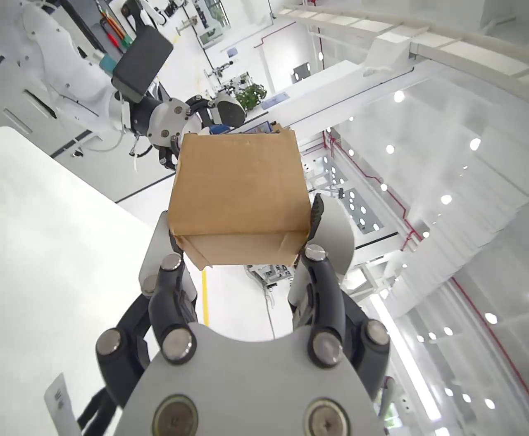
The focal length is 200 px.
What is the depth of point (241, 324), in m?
2.847
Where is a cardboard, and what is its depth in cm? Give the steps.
Pixel: (239, 204)
Edge pixels: (169, 202), (308, 197)
Size in the image = √((308 - 169)² + (202 - 197)²) = 139 px
Physical size ≈ 7.2 cm
Depth = focal length · physical size / size in the image = 200 · 7.2 / 139 = 10.4 cm
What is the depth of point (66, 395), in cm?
39.8
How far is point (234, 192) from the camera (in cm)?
10.7
